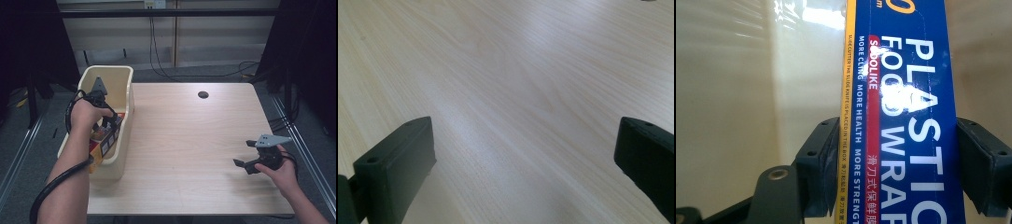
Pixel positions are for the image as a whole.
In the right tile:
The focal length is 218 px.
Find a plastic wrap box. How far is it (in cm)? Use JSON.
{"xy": [898, 124], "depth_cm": 8.9}
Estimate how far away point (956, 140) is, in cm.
9.1
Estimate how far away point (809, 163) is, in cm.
6.9
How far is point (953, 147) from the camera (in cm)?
9.0
